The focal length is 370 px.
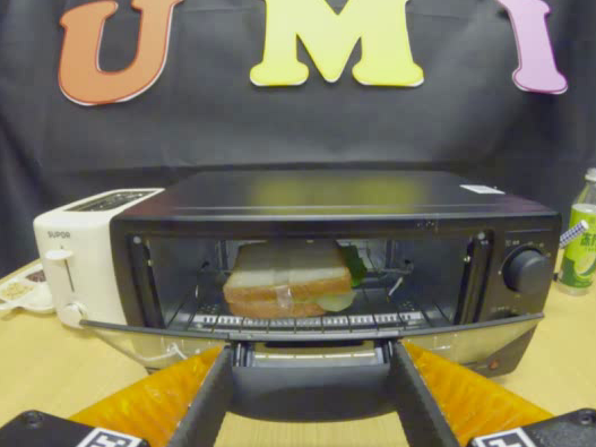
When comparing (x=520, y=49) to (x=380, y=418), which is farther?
(x=520, y=49)

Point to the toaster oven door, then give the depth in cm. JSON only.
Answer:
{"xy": [310, 389], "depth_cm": 13.6}

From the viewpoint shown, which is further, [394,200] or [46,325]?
[46,325]

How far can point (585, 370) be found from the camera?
0.24 metres

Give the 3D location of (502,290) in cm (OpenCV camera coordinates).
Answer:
(14.0, 5.3, 22.4)

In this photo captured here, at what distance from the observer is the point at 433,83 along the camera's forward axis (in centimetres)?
63.8

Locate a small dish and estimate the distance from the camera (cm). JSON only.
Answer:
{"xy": [25, 290], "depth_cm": 40.5}

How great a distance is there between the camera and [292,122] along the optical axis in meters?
0.64

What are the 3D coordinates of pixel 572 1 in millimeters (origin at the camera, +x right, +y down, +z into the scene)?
(709, -666, 582)

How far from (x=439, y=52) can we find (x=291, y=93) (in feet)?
1.05

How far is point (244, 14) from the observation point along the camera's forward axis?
2.060ft

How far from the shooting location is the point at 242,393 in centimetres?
13.7

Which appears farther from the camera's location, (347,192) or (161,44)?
(161,44)

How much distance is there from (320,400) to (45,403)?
25.9 cm

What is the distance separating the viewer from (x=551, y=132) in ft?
2.14

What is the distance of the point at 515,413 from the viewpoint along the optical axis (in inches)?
3.14

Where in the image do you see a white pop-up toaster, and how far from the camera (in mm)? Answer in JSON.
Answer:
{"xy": [78, 256], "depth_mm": 317}

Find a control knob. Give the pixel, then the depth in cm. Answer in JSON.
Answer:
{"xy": [526, 268], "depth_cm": 20.5}

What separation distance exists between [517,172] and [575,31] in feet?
1.62

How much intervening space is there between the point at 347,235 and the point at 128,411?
15.7 cm

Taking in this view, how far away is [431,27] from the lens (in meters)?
0.63

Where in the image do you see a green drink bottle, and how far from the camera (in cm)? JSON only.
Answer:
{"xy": [590, 240], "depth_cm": 36.3}
